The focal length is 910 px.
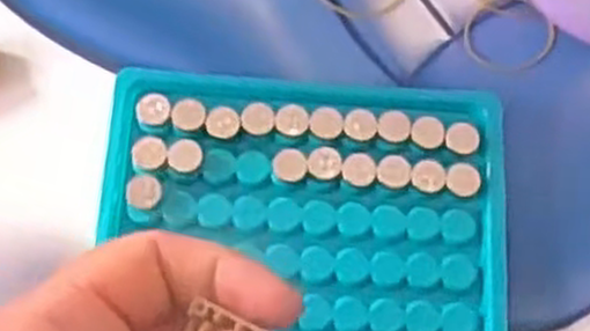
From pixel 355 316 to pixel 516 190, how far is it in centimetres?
7.5

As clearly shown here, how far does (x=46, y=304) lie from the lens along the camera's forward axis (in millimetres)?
217

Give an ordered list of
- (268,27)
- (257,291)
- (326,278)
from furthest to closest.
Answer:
1. (268,27)
2. (326,278)
3. (257,291)

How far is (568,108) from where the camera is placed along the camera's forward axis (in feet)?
1.08

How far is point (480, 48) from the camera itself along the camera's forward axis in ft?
1.09

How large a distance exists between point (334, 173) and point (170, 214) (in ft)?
0.18

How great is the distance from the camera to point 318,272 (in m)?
0.30

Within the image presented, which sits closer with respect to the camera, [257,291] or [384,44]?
[257,291]

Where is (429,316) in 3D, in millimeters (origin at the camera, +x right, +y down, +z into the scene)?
(43, 49, 295)

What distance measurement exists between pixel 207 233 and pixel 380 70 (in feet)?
0.29

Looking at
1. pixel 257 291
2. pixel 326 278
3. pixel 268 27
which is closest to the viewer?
pixel 257 291

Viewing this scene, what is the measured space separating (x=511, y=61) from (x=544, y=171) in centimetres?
4.2

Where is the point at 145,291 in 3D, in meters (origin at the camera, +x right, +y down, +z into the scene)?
(-0.038, 0.032, 0.232)

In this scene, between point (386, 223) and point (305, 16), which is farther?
point (305, 16)

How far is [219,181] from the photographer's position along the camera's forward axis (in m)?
0.30

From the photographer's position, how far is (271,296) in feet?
0.76

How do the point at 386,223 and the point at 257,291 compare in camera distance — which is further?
the point at 386,223

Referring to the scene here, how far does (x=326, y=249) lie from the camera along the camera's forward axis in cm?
30.0

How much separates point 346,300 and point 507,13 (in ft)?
0.41

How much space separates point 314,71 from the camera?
0.33 meters

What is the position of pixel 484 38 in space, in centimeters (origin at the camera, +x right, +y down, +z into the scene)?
(7.0, -4.7, 33.5)

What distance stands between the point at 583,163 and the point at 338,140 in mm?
90

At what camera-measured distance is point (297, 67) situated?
1.081 feet
